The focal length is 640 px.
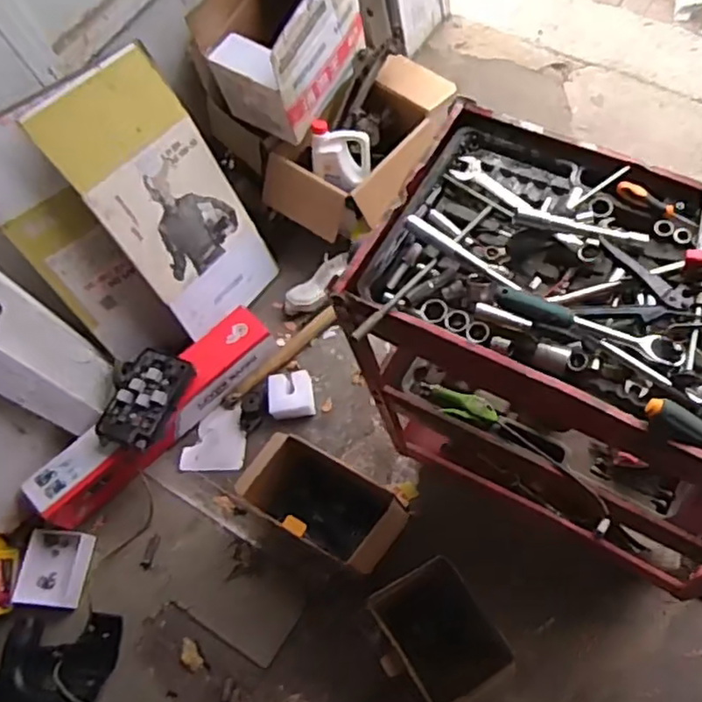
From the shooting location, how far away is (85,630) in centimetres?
149.4

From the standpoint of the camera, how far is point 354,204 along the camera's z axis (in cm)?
173.0

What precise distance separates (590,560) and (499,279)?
0.843 metres

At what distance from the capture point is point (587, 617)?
132.0 centimetres

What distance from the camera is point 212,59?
1661mm

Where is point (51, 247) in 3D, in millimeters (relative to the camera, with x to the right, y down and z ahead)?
(-662, -221, 1596)

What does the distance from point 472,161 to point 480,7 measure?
64.90 inches

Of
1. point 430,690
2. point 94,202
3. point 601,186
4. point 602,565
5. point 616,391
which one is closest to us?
point 616,391

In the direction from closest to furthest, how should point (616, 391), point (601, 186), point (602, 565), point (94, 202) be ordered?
point (616, 391) < point (601, 186) < point (602, 565) < point (94, 202)

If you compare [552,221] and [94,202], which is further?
[94,202]

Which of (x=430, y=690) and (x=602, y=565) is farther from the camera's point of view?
(x=602, y=565)

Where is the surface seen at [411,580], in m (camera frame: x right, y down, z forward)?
(0.124, 0.467, 1.251)

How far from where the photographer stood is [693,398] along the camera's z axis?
73.0cm

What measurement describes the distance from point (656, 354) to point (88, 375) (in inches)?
51.73

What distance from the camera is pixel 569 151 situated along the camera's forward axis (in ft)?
3.078

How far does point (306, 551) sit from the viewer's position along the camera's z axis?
4.972 ft

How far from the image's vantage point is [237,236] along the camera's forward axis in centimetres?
180.9

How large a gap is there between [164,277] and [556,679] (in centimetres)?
130.8

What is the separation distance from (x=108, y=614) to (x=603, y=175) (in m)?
1.390

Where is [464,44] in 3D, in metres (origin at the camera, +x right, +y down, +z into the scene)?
(0.380, -0.979, 2.175)

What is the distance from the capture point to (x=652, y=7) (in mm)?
2237

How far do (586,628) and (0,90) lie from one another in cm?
169.6

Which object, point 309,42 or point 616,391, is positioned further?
point 309,42
